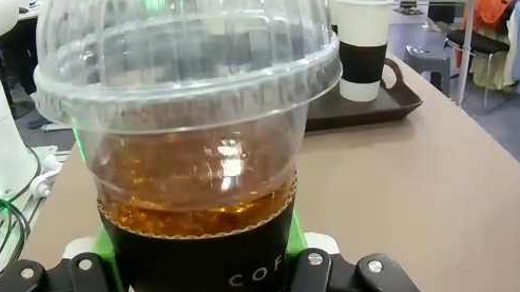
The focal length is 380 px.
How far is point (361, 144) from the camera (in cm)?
46.2
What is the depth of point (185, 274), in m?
0.097
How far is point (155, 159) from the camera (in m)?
0.087
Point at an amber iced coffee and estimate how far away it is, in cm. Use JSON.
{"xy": [189, 44], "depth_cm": 7.9}
